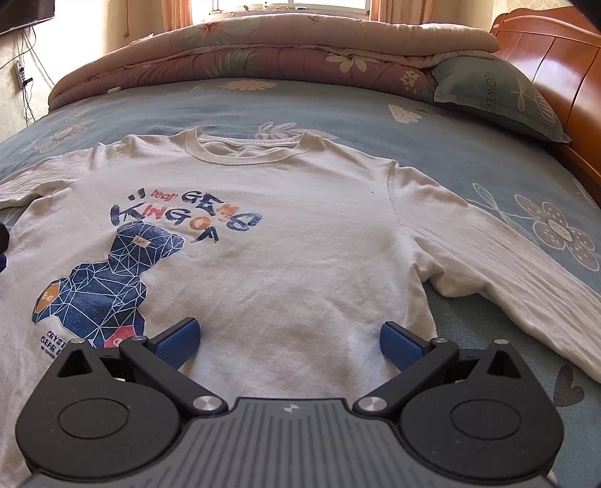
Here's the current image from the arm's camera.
The distance between the lens and the surface at (365,244) is 7.6 in.
The distance between the lens and the surface at (481,115) is 20.8 in.
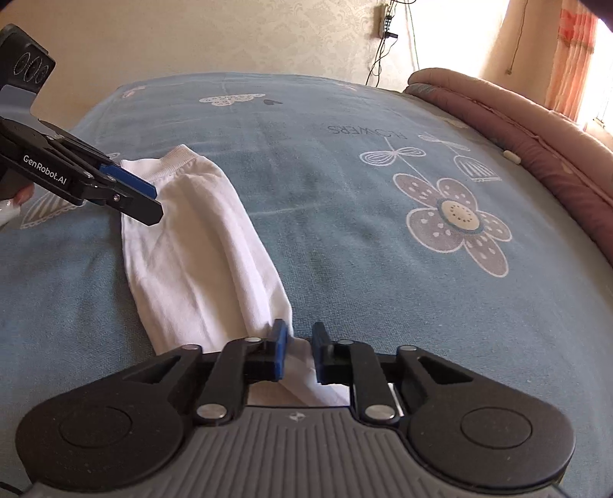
The distance between the lens and the surface at (51,276) is 6.6 in.
The distance between the lens and the surface at (317,294) is 7.4 in.
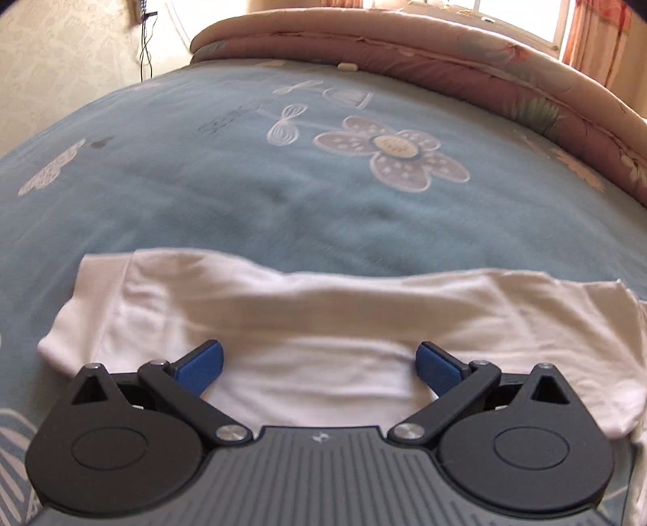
The distance between the lens and the surface at (183,145) is 11.4 in.
The distance between the lens and the surface at (201,114) is 14.1 in.
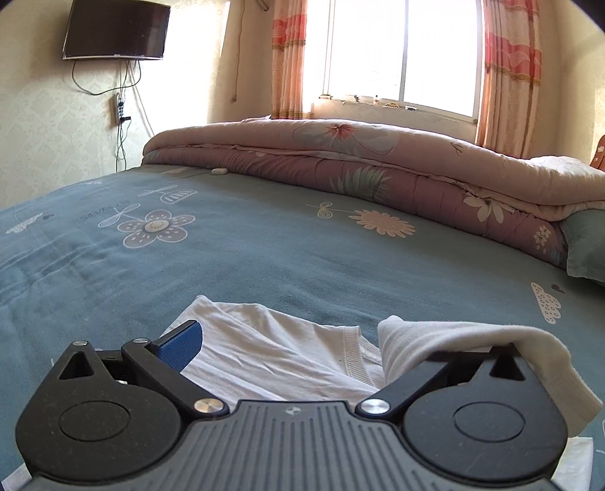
The distance between the lens and the surface at (422,303) is 13.9 in.
The distance between the lens and the surface at (462,235) is 23.6 in.
